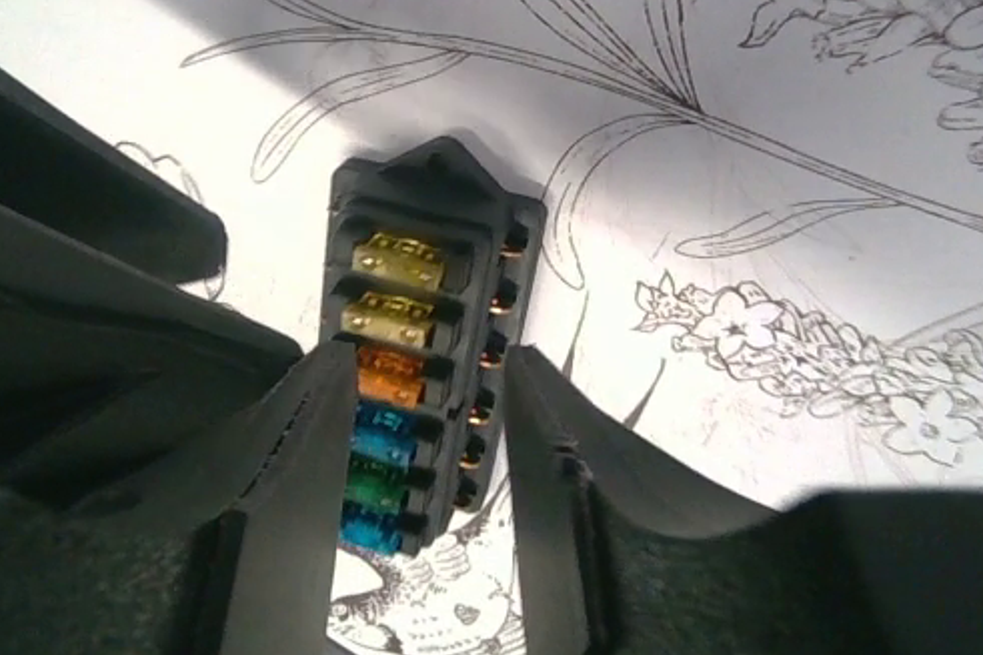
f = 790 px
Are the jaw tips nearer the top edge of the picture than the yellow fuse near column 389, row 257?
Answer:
no
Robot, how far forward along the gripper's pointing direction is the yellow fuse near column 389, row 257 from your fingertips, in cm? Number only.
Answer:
3.0
